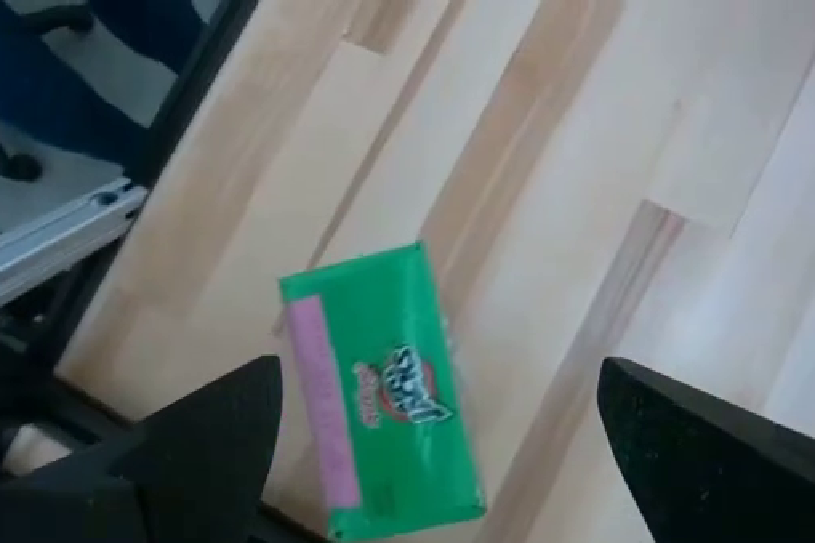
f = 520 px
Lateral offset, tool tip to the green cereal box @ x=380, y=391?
left: 1.4 cm

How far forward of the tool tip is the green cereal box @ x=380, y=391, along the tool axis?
~1.4 cm

